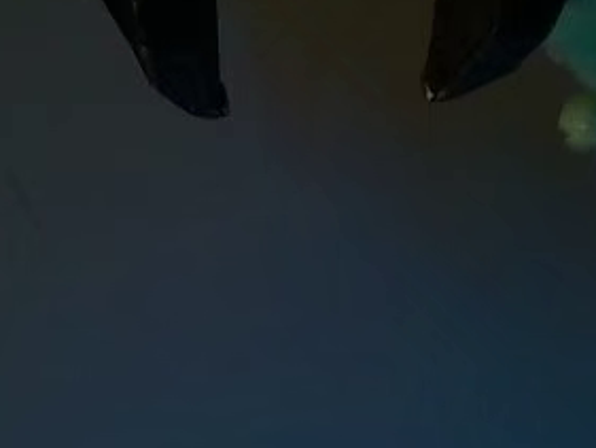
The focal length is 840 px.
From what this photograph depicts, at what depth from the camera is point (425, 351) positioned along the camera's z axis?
0.964ft

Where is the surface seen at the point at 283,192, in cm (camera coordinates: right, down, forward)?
(-0.5, -1.2, 30.2)

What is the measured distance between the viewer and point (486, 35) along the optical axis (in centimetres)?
9.4

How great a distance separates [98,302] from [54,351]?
0.021m

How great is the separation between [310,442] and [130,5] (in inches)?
8.28

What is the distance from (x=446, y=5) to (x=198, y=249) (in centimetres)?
19.4

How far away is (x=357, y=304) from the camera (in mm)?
294

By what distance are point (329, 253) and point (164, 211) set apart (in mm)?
59

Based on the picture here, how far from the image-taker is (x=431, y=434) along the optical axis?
0.284 meters

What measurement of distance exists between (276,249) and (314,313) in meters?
0.026

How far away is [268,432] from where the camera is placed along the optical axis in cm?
27.2

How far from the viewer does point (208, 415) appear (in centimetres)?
27.0

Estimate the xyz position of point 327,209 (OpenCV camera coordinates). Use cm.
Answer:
(1.1, -0.6, 30.4)

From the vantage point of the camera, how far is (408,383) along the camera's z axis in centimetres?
28.9

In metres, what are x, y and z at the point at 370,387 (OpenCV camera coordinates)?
(0.024, 0.054, 0.285)

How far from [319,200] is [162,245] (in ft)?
0.192

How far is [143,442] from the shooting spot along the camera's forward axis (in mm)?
262

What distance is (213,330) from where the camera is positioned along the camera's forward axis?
0.280m
